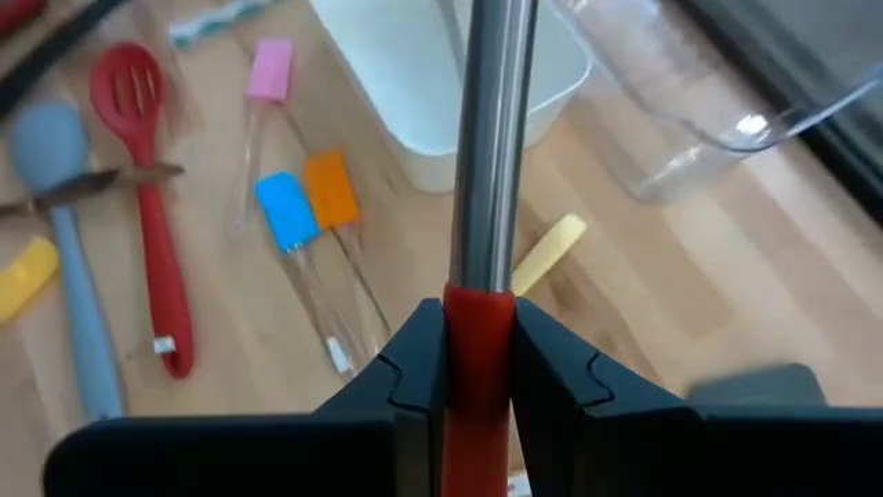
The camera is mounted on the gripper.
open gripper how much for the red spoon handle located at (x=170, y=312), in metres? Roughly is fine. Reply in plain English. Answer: In reality, the red spoon handle located at (x=170, y=312) is 0.02 m wide.
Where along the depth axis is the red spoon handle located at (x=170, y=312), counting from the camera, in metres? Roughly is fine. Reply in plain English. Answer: The distance between the lens and the red spoon handle located at (x=170, y=312) is 0.30 m.
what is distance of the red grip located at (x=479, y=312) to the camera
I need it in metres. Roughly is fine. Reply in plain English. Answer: Seen from the camera, the red grip located at (x=479, y=312) lies at a depth of 0.09 m.
